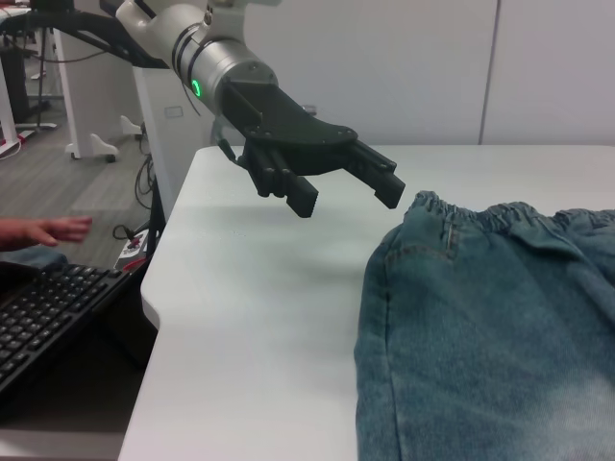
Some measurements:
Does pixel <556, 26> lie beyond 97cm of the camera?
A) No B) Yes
A
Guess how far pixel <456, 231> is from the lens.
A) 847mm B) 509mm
B
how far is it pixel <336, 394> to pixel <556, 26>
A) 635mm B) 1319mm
A
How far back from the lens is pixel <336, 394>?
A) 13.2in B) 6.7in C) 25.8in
A
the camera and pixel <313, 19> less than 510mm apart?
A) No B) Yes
A
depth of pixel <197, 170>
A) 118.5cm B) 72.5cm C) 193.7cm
B
